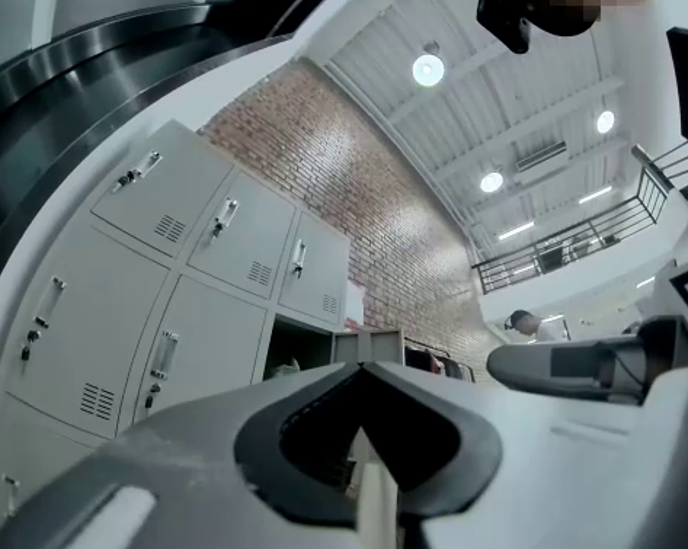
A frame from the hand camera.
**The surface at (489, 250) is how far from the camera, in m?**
Approximately 4.967 m.

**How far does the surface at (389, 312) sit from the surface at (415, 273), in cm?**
I get 79.5 cm.

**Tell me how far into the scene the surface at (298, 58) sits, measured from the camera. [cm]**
About 207.0 cm.

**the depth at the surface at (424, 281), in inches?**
Somewhere near 99.4 in.

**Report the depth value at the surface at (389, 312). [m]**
Approximately 1.847 m.

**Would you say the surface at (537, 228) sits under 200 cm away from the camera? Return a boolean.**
False

